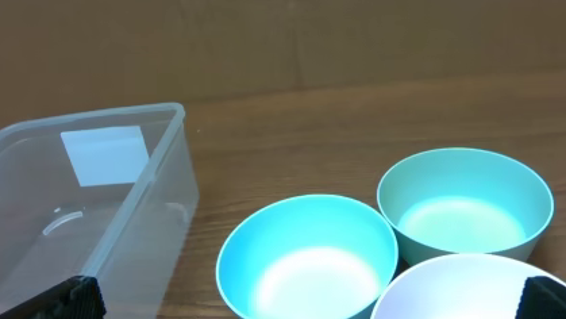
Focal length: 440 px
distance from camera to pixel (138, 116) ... 16.3 inches
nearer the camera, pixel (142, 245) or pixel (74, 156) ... pixel (142, 245)
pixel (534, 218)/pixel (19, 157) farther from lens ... pixel (19, 157)
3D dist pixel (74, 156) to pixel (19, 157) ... 1.9 inches
